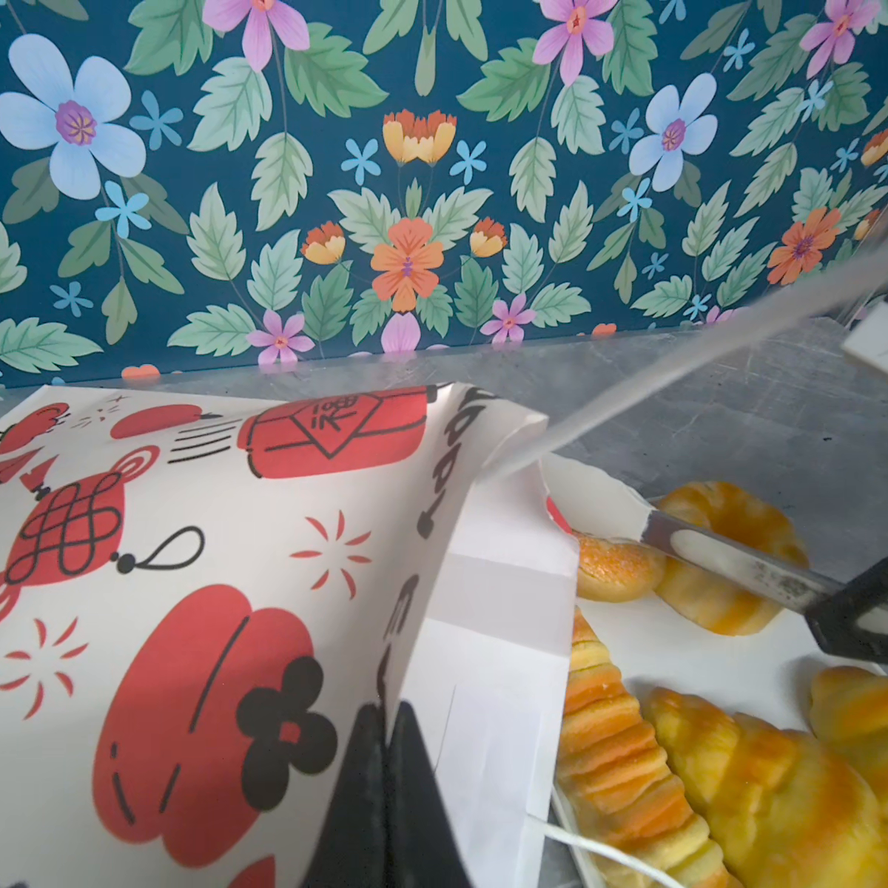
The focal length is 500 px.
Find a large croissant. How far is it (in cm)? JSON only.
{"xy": [622, 790], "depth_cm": 22.0}
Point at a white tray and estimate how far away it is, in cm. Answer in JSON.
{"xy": [751, 673], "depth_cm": 29.2}
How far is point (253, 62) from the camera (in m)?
0.345
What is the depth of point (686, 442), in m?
0.437
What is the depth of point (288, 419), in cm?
16.8
